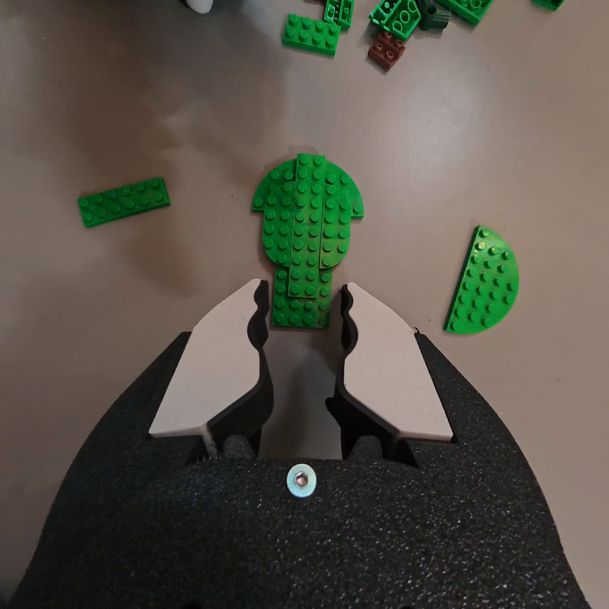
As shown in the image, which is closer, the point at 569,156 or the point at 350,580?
the point at 350,580

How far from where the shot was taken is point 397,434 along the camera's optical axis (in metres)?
0.062

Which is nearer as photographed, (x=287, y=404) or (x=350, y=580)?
(x=350, y=580)

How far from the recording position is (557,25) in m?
0.157

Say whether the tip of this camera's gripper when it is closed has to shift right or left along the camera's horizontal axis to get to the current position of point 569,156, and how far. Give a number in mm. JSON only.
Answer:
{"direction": "right", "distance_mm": 158}

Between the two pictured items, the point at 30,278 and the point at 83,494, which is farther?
the point at 30,278

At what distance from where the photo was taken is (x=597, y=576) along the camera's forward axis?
0.140 metres

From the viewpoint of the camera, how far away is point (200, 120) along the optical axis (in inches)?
5.93

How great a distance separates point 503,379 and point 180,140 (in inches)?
9.13

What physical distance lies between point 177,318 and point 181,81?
14.0 cm

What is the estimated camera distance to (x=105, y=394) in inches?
5.57

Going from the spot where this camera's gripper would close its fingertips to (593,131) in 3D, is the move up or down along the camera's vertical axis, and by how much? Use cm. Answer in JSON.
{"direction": "up", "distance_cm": 9.4}

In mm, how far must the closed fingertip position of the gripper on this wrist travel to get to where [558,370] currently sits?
152

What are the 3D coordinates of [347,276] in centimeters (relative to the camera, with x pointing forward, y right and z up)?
(14.8, 2.5, 1.6)

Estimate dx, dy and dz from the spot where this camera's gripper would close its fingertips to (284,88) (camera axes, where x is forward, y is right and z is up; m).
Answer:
(0.009, -0.012, 0.119)

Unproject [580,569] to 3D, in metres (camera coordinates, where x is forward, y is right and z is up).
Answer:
(0.140, 0.151, -0.145)

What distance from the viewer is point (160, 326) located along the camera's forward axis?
144 mm

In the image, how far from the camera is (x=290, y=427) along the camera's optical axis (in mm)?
142

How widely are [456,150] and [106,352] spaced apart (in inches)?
9.21

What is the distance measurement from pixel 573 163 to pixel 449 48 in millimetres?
102

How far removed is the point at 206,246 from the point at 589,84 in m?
0.251

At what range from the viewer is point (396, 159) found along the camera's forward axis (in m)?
0.151

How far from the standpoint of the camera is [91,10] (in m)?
0.153

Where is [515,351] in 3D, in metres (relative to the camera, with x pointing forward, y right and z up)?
(0.146, 0.121, -0.027)

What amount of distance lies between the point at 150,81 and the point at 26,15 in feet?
0.277
